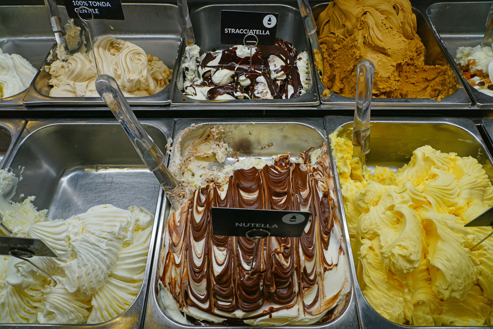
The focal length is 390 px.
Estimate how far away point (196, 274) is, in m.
0.48
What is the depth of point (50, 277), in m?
0.50
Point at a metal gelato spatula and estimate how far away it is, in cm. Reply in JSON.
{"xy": [137, 134], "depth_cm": 49.9}
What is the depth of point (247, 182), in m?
0.57
